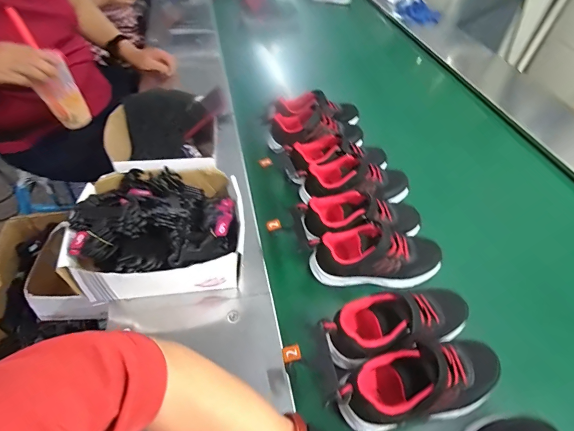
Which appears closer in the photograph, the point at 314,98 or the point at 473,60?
the point at 314,98

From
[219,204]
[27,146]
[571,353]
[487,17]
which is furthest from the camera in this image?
[487,17]

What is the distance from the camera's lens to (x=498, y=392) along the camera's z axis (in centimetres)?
71.5

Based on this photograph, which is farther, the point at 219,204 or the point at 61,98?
the point at 61,98

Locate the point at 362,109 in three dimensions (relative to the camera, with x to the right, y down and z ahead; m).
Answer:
(0.433, -0.610, 1.974)

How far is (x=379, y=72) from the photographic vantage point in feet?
6.107

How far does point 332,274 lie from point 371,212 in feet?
0.411

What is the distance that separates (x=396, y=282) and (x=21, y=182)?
3.445 feet

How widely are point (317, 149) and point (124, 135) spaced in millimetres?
403

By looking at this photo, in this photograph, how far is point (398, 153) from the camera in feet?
6.630

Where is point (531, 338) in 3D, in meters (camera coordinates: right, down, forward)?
(0.521, 0.262, 0.729)

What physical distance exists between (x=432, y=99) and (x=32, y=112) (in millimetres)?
1775

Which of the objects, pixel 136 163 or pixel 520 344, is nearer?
pixel 136 163

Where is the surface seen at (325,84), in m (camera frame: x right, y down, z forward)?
(0.219, -0.738, 1.922)

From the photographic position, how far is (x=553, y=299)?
2.432ft

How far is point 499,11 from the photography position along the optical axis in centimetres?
160.2

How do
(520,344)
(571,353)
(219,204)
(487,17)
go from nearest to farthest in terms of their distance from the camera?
(219,204)
(571,353)
(520,344)
(487,17)

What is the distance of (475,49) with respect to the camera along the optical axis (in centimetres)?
165.2

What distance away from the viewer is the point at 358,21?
5.585 ft

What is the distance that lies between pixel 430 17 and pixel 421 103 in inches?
16.97

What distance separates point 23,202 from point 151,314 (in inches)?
33.91

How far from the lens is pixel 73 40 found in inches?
33.14

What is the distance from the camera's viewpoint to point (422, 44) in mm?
1727
